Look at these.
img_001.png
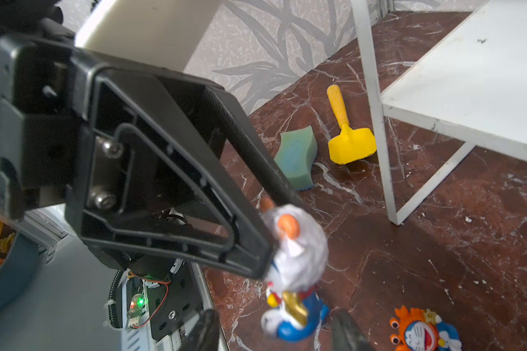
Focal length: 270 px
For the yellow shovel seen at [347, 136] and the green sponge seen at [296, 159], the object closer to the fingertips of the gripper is the green sponge.
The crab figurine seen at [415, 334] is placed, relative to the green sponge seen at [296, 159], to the right in this shot.
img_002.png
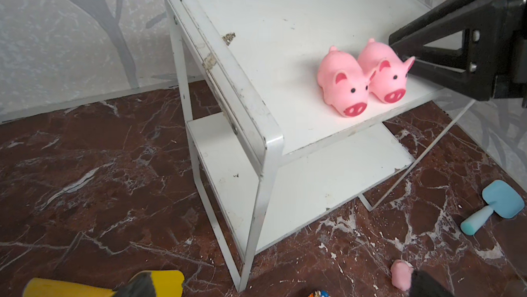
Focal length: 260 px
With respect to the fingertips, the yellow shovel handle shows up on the left side of the frame.
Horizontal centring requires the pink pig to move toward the left.
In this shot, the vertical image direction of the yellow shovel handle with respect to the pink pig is down.
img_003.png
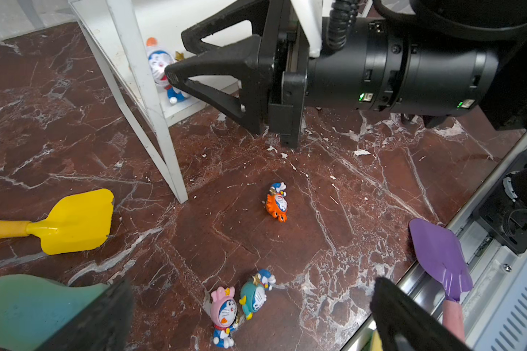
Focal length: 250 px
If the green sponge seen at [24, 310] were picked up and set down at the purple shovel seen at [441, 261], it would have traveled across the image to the right.
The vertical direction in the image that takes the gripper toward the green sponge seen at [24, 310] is down.
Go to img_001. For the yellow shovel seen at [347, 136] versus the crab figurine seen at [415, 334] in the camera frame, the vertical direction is up.
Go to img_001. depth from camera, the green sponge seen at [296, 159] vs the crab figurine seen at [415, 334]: farther
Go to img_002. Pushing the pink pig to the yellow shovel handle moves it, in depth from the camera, farther
